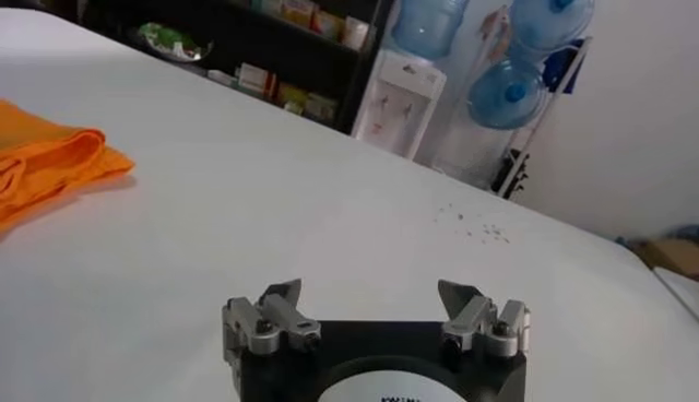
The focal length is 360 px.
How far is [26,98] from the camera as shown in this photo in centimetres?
40.8

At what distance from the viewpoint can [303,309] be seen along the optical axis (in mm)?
278

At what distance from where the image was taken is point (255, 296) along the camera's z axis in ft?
0.90

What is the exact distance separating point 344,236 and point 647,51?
190.7 centimetres

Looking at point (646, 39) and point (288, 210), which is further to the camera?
point (646, 39)

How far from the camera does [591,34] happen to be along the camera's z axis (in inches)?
62.63

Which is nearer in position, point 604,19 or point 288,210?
point 288,210

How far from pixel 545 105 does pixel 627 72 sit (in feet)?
1.71

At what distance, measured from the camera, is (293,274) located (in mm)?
308

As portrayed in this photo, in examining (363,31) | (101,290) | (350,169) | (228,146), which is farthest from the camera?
(363,31)

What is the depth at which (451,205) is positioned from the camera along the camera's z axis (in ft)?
1.79

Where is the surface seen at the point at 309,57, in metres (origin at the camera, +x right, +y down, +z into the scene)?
(-0.227, -0.745, 1.831)

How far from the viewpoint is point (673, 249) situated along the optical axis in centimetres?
175.8

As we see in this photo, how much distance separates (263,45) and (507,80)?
47.89 inches

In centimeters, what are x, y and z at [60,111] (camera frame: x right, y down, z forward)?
(-33.8, -10.4, 40.8)

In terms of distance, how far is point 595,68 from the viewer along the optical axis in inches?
64.75

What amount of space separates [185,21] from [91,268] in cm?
207.5
